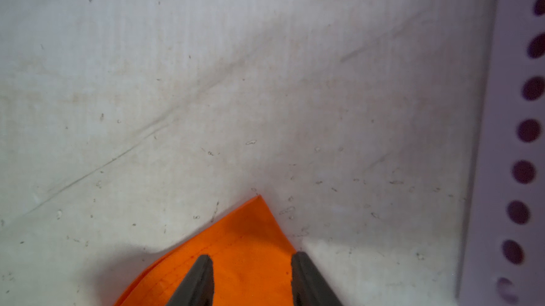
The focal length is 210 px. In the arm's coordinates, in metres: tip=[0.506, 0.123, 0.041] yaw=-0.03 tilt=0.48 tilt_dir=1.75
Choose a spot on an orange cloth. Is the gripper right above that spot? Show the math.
Orange cloth: pixel (246, 245)
Where the gripper would land: (255, 247)
Error right in the image ≈ -0.005 m
Error up in the image ≈ 0.001 m
Image right, in the arm's axes = (cos(yaw), sin(yaw)) = (cos(-0.03), sin(-0.03)) = (1.000, -0.030)
Image up, in the arm's axes = (-sin(yaw), cos(yaw)) = (0.030, 1.000)
Move = error right · image right + error up · image up = -0.005 · (1.000, -0.030) + 0.001 · (0.030, 1.000) = (-0.005, 0.001) m
New position = tip + move = (0.506, 0.123) + (-0.005, 0.001) = (0.501, 0.124) m
Distance to move = √((-0.005)² + 0.001²) = 0.005 m
Lined up (within 0.02 m)? 0.005 < 0.02, so yes
